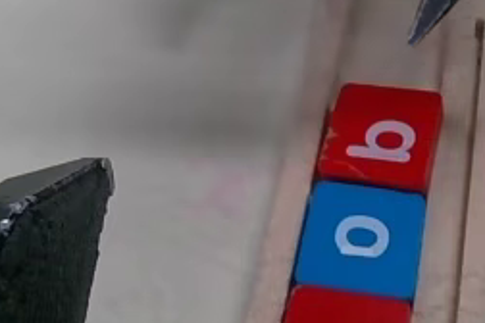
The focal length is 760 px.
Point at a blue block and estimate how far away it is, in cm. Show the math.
Location: (360, 247)
Endpoints: (305, 230), (421, 248)
Apparent size = sqrt((421 - 305)^2 + (248 - 230)^2) = 117 px
Real size: about 3.0 cm
Distance = focal length * real size / apparent size = 760 * 3.0 / 117 = 19.5 cm
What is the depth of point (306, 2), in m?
0.25
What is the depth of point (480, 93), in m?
0.22
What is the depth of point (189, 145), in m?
0.22
